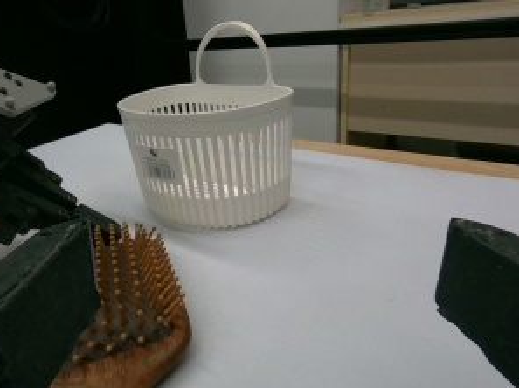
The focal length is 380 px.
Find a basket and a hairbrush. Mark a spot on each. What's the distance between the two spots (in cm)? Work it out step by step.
Basket: at (212, 165), depth ≈ 29.6 cm
Hairbrush: at (133, 303), depth ≈ 20.6 cm
Gap across the image ≈ 9.3 cm
Depth gap = 29.6 − 20.6 = 9.0 cm
Straight-line distance = √(gap across the image² + depth gap²) = √(9.3² + 9.0²) = 12.9 cm
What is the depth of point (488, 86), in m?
1.175
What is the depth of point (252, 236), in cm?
31.0
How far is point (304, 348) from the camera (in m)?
0.202
